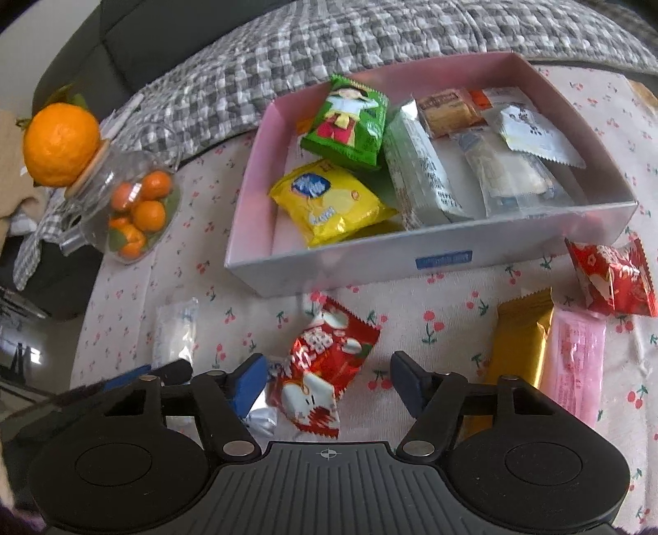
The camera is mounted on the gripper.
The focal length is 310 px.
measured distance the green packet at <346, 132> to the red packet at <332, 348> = 0.139 metres
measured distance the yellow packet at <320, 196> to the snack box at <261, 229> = 0.051 metres
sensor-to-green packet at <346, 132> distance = 0.189 metres
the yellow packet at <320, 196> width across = 0.053 metres
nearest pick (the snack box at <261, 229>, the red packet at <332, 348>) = the red packet
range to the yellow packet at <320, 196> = 0.203 metres
